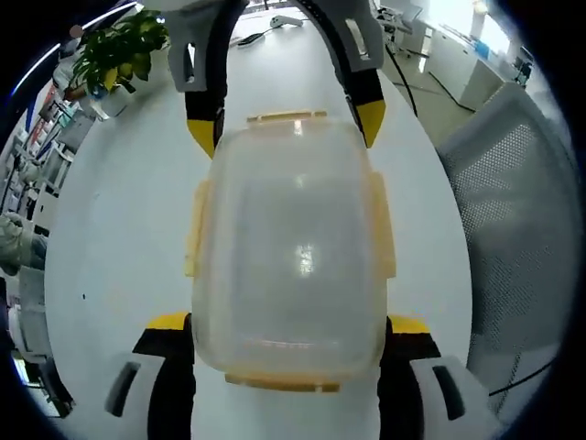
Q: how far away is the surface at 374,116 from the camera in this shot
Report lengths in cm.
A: 10.3 cm
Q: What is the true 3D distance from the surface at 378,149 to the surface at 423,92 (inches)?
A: 80.7 in
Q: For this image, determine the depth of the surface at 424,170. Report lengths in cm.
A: 18.7 cm
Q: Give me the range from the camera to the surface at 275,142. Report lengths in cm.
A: 13.9 cm
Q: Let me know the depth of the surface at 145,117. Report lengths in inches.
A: 12.2 in
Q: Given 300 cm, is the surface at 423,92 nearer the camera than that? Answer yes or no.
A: yes
